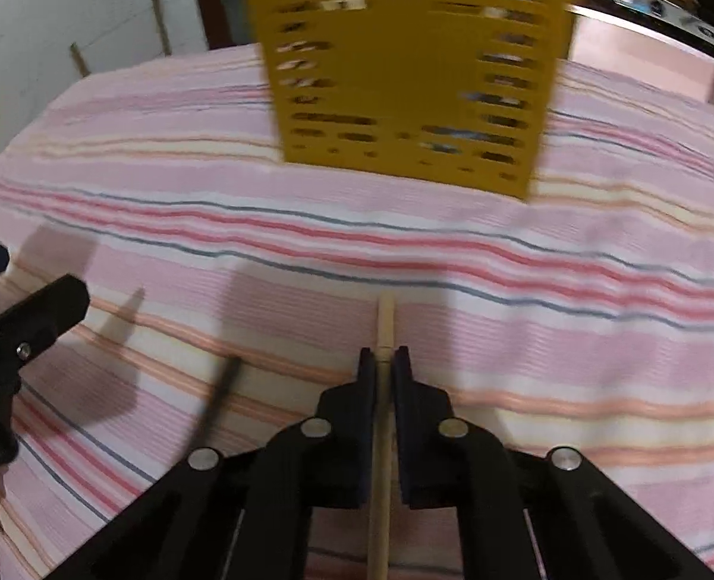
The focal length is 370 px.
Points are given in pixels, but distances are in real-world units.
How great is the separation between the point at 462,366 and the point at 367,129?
0.128 meters

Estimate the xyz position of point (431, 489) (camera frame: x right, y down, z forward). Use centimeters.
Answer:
(1.5, 4.2, 6.8)

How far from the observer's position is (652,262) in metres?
0.143

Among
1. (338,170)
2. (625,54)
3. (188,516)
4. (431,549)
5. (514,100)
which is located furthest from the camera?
(625,54)

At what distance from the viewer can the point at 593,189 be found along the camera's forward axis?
0.575ft

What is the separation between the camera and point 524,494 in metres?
0.066

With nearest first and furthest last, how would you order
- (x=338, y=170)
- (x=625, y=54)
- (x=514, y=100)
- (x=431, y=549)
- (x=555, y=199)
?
(x=431, y=549)
(x=514, y=100)
(x=555, y=199)
(x=338, y=170)
(x=625, y=54)

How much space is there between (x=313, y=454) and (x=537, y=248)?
0.136 m

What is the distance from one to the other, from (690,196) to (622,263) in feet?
0.367

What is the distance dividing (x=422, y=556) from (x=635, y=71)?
1174mm

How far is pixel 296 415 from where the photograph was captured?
126 millimetres

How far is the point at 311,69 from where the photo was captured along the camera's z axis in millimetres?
160

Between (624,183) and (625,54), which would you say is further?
(625,54)

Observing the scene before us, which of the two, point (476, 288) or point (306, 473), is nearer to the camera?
point (306, 473)

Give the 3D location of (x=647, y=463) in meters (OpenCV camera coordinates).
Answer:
(0.109, 0.070, 0.095)

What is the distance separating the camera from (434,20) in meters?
0.122

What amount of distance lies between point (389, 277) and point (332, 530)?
0.338 feet

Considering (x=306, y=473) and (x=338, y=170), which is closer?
(x=306, y=473)

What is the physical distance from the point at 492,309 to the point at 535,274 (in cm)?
2.9

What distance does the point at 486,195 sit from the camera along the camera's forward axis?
7.08 inches

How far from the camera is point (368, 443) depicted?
0.264ft

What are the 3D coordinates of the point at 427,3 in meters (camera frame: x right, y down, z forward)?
(0.028, -0.120, 0.117)

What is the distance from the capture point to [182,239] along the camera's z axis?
0.181m
